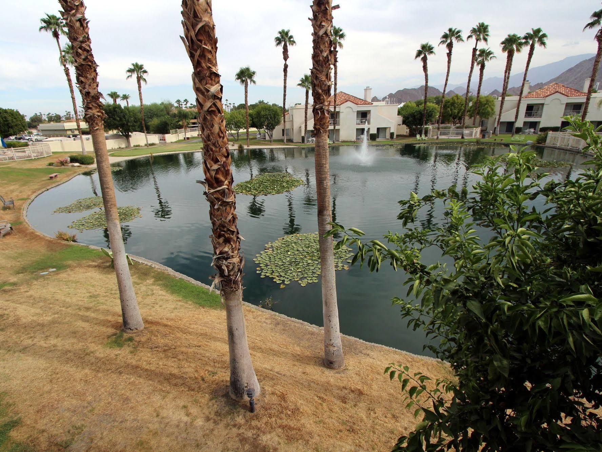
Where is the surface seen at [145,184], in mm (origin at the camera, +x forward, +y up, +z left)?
(31738, 4180, 15748)

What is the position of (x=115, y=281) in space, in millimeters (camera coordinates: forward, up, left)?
(12118, -2137, 7204)

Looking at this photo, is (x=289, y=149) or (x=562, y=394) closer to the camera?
(x=562, y=394)

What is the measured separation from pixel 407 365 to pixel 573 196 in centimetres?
662

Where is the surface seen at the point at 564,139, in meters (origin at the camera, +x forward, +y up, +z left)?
(40.53, 10.62, -32.45)

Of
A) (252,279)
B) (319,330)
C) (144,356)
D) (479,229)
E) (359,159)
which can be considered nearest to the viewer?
(144,356)

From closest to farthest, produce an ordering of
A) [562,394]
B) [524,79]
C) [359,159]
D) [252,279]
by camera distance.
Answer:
[562,394], [252,279], [359,159], [524,79]

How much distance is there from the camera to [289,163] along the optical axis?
4109cm

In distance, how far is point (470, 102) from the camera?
67.4m

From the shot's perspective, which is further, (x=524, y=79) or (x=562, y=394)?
(x=524, y=79)

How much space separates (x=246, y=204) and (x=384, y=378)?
18578 millimetres

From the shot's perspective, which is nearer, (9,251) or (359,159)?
(9,251)

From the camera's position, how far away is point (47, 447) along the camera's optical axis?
5.20 meters

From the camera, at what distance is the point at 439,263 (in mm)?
3715

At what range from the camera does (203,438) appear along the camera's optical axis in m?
5.54

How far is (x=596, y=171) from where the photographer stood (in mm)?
2923

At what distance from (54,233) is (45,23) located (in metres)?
34.1

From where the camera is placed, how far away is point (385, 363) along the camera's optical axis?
27.1 feet

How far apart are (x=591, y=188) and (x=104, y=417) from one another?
25.9ft

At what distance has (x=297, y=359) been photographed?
26.8 ft

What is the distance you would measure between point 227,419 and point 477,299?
5198 millimetres

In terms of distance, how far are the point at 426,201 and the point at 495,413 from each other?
238 centimetres

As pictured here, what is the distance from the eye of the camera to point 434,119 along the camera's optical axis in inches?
2671
